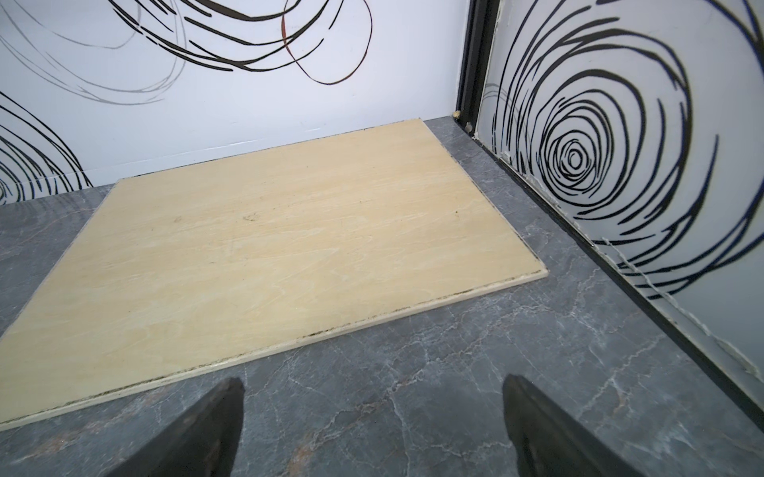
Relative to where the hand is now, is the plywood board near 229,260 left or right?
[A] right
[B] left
B
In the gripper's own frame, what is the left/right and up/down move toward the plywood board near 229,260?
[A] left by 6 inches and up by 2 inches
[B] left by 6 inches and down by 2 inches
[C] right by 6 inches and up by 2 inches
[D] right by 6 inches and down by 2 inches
B
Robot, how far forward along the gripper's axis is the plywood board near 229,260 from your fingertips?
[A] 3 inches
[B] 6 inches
B
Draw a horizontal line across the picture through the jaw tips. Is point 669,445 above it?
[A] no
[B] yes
A
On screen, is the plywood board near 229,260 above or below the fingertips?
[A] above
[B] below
A
